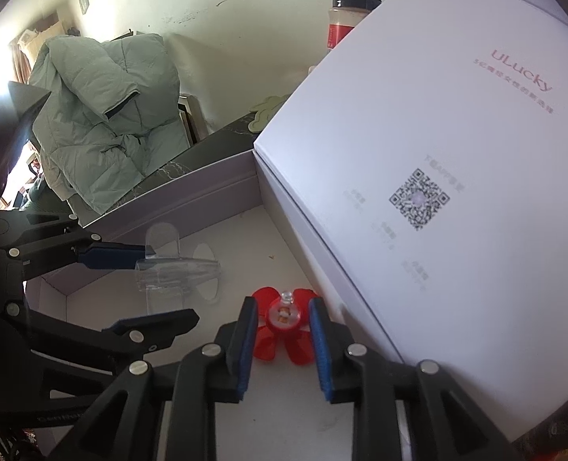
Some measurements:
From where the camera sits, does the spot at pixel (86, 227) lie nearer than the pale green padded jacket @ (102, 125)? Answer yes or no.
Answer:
yes
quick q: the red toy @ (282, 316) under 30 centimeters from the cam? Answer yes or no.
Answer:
yes
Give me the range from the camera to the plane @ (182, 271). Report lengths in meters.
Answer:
approx. 0.157 meters
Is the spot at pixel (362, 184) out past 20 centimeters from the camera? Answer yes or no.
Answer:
no
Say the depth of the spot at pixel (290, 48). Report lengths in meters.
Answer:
approx. 0.329 meters
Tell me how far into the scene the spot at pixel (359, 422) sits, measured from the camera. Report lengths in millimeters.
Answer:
approx. 45 millimeters
